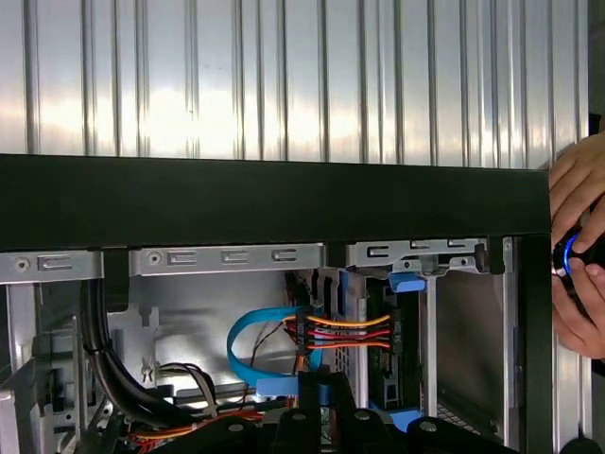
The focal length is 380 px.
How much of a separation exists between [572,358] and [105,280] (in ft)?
1.675

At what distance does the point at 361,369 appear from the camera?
204 mm

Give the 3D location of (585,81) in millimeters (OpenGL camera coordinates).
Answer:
(334, 176, -436)

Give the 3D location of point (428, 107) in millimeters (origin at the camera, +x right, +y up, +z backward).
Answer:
(131, 128, -385)

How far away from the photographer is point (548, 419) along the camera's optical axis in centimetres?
20.5

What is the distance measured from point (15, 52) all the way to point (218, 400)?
325mm

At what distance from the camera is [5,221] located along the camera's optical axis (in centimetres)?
13.6

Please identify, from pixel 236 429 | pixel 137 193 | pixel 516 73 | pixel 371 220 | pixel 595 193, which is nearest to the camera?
pixel 236 429

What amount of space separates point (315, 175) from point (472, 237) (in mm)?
92

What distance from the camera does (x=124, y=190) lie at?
0.482 feet

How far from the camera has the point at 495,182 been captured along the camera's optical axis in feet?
0.641

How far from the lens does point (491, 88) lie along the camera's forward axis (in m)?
0.405

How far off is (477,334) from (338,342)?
10.8 centimetres

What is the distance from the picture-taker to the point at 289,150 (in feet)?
1.135

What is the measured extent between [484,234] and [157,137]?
26.2 centimetres

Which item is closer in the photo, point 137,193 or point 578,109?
point 137,193

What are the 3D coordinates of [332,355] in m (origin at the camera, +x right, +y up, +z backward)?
(0.020, -0.083, -0.251)

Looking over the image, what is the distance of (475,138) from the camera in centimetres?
39.9

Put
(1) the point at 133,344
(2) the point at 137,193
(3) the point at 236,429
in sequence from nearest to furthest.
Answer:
(3) the point at 236,429 < (2) the point at 137,193 < (1) the point at 133,344

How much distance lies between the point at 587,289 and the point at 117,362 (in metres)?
0.438

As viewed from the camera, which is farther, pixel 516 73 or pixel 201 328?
pixel 516 73

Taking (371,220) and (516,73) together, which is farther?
(516,73)

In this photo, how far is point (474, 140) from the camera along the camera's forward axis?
1.306 ft
